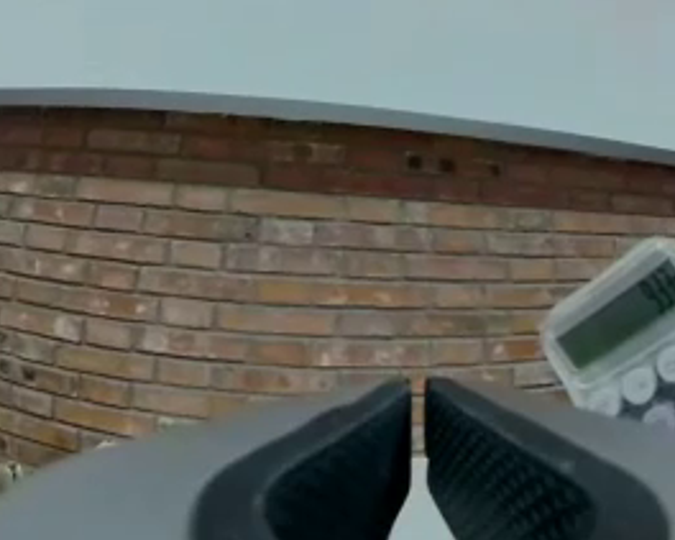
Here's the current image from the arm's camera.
| the calculator @ (663, 326) range from camera | 14 centimetres |
| the spot at (216, 170) or the spot at (249, 72) farther away | the spot at (216, 170) |
| the spot at (121, 244) distance to camera | 77 centimetres |
| true distance the spot at (216, 170) to the calculator @ (663, 326) | 79 centimetres |
| the spot at (420, 203) camera depth | 78 centimetres |
| viewer distance to the spot at (356, 239) | 78 centimetres |
